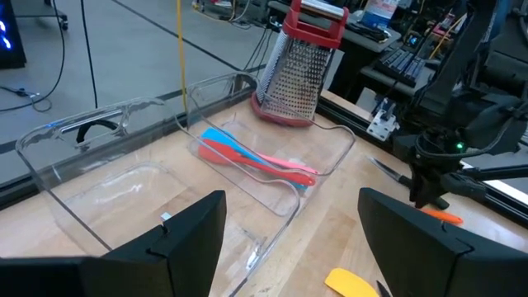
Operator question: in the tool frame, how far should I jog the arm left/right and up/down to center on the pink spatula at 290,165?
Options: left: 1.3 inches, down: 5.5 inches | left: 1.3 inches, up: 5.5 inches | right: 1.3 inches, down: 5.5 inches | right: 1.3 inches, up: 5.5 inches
right: 1.3 inches, down: 5.5 inches
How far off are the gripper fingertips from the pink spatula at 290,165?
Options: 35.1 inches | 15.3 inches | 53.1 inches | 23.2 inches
15.3 inches
